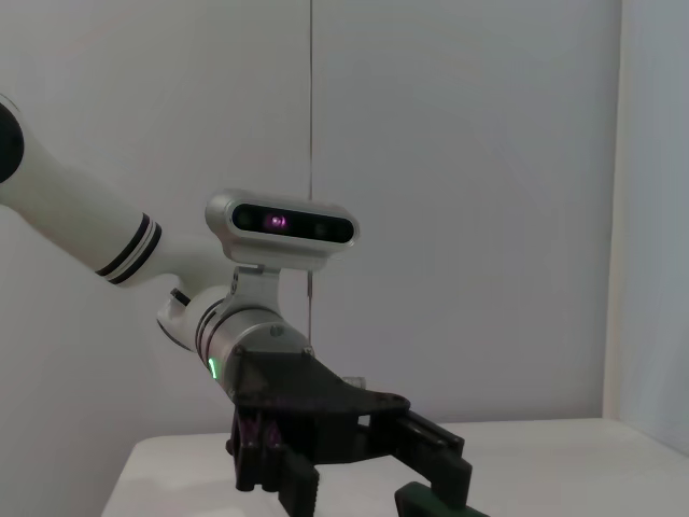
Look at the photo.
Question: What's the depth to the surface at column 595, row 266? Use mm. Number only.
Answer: 777

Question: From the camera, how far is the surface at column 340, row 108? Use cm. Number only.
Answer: 70.6

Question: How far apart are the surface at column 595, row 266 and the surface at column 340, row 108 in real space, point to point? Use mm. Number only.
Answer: 354

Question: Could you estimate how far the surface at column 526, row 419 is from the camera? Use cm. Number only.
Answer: 78.0

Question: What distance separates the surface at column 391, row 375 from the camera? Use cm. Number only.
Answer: 75.7

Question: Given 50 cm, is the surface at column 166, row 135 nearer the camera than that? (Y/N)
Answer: N.

